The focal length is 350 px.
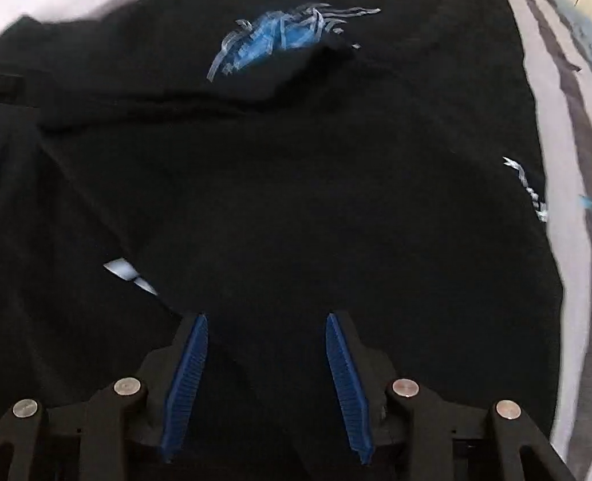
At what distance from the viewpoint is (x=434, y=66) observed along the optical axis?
245 mm

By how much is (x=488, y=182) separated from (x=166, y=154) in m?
0.182

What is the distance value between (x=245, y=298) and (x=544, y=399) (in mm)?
164

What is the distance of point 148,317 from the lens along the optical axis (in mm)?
146

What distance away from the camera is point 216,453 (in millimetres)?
123

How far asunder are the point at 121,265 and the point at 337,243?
0.338 feet

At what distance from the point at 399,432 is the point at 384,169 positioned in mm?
145

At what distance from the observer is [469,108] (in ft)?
0.735

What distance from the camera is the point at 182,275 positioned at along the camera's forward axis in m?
0.150

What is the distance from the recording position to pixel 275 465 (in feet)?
0.407

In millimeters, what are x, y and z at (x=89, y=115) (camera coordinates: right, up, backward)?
(-124, 75, -176)

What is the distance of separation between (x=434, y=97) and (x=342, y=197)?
0.394 ft

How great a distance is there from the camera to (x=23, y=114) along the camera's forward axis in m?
0.176

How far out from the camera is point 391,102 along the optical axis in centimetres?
21.1

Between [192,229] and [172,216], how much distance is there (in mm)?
13

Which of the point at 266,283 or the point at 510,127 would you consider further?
the point at 510,127

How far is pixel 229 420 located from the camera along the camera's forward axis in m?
0.131

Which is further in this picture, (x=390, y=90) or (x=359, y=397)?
(x=390, y=90)

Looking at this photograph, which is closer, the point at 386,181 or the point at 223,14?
the point at 386,181

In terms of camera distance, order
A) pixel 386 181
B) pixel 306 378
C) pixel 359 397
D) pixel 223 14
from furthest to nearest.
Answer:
pixel 223 14
pixel 386 181
pixel 306 378
pixel 359 397

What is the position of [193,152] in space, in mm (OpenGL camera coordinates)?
(-54, 47, -179)

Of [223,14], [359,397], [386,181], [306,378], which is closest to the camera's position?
[359,397]

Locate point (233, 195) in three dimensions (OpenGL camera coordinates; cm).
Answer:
(-3.1, 2.2, -17.0)
